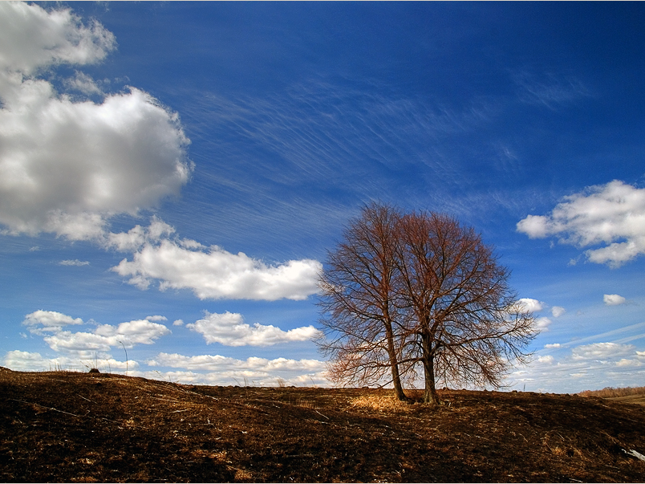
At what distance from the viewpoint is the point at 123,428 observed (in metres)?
7.77

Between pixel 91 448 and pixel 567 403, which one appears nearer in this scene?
pixel 91 448

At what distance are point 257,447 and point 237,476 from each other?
137 cm

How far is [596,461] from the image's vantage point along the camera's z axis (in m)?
11.0

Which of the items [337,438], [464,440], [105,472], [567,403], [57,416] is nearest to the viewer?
[105,472]

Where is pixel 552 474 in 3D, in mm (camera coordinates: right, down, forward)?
(5009, 5074, 9015)

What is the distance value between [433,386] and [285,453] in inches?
373

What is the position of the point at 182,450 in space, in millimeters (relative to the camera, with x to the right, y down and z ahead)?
(-2353, 3530, 7144)

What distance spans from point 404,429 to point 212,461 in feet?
20.5

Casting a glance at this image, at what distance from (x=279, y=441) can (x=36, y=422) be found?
4.26 meters

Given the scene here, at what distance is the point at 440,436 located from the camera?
10960mm

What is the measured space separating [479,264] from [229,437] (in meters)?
11.4

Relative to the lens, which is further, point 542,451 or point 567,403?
point 567,403

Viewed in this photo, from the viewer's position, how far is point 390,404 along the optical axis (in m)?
15.4

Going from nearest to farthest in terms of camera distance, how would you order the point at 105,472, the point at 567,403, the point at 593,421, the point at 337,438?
the point at 105,472 → the point at 337,438 → the point at 593,421 → the point at 567,403

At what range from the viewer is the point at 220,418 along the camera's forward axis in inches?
366

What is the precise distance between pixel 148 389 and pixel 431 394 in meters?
10.0

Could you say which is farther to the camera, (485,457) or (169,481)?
(485,457)

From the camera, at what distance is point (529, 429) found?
13.0 m

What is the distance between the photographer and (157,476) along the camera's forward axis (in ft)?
20.1

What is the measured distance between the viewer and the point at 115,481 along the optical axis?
5.80 meters

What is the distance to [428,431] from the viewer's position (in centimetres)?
1144

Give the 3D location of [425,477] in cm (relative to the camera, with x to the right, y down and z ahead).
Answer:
(192, 438, 774)
